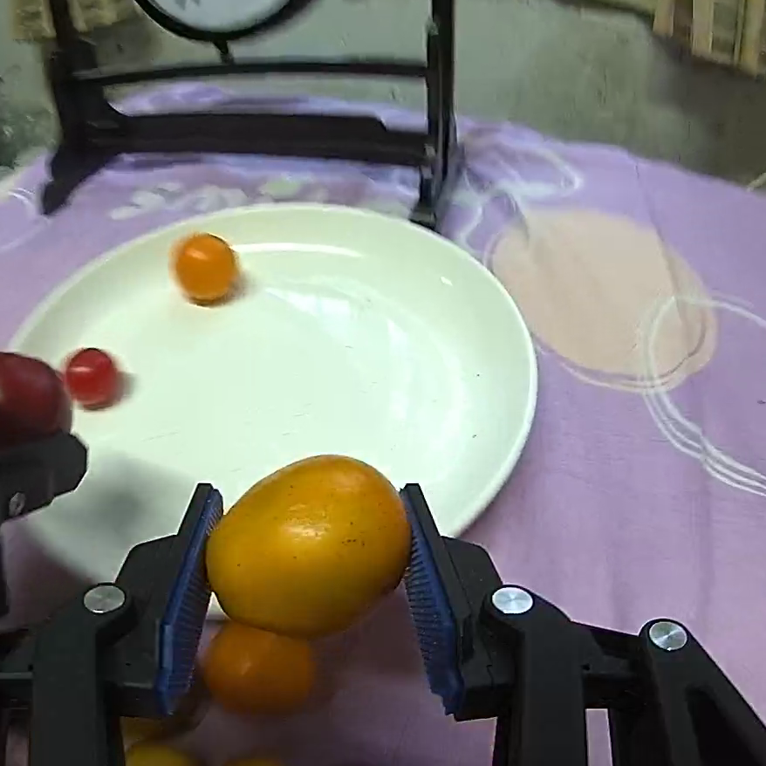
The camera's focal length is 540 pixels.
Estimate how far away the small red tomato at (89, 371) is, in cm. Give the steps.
Physical size ≈ 3.1 cm
Endpoints: (82, 348), (102, 408)
Size in pixels = √((102 − 82)² + (408 − 348)²) = 63 px
Depth = focal length × physical size / size in pixels = 540 × 3.1 / 63 = 26.6 cm
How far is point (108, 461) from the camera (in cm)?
23.2
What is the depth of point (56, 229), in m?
0.407
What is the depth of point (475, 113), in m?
0.898
